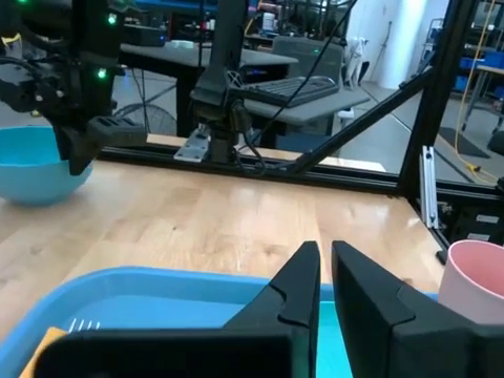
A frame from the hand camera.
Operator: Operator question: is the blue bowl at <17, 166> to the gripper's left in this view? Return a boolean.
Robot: true
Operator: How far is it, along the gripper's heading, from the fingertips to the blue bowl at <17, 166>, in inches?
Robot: 11.1
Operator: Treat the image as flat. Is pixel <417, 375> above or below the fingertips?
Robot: below
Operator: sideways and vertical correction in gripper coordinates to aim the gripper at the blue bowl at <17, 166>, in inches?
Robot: left by 13.0, down by 2.0
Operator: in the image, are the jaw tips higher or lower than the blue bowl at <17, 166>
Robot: lower
